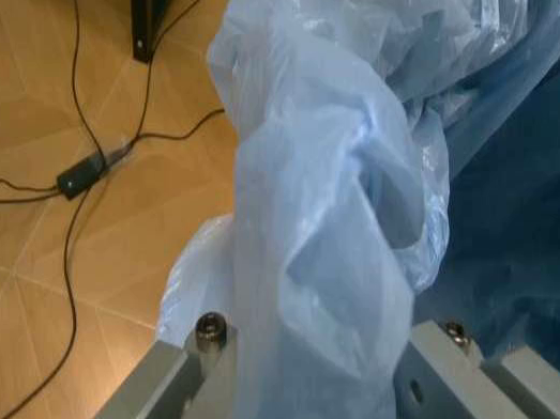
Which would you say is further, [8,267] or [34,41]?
[34,41]

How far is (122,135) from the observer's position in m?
1.072

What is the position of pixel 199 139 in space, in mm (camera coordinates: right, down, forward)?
(-264, -172, 1151)

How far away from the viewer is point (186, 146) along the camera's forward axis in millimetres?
1123

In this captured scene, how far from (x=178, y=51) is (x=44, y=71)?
42.5cm

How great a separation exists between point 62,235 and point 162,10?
0.718 metres

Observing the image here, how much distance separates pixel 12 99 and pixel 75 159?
0.235m

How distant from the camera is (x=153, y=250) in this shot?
0.956 m

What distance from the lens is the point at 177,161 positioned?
3.579ft

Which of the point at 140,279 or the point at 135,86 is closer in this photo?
the point at 140,279

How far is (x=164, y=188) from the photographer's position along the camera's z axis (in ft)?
3.413

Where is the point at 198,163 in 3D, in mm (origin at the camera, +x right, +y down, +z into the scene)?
(-259, -110, 1114)

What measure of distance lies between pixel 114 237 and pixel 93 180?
14.4 cm

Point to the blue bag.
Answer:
(322, 276)

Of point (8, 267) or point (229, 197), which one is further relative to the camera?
point (229, 197)

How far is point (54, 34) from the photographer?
3.776 ft

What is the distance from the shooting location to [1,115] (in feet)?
3.227

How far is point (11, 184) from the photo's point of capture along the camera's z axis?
914 millimetres
